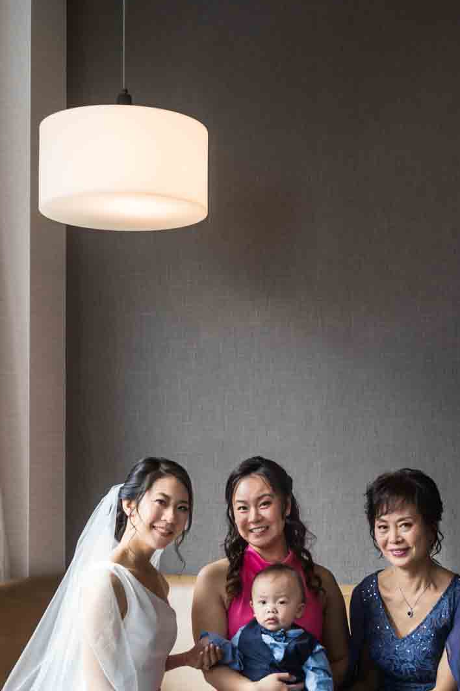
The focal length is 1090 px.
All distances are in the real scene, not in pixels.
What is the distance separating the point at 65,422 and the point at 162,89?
4.21 feet

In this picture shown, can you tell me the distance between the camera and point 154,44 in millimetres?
4167

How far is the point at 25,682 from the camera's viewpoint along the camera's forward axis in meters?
2.86

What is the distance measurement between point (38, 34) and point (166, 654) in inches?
90.9

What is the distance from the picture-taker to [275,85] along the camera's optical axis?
3976 millimetres

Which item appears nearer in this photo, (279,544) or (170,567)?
(279,544)

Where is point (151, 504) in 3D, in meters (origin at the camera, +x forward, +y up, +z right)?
(2.94, -0.43, -0.21)

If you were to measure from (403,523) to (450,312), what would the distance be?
909mm

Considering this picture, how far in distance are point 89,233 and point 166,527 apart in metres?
1.57

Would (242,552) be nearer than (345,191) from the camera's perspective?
Yes

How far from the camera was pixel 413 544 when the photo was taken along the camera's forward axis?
119 inches

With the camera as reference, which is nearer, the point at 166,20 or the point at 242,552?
the point at 242,552

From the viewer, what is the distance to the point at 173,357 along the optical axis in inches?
157

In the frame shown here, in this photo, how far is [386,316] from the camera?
12.2 feet

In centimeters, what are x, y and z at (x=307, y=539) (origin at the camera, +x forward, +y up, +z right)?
(369, -66, 27)

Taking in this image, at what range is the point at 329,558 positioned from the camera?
3695 millimetres

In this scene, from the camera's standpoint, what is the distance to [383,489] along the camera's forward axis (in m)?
3.08

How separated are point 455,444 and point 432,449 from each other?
77mm

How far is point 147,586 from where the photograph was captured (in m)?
2.98

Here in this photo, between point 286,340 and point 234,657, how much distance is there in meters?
1.30

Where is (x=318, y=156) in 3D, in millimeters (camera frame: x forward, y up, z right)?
(3886, 656, 309)
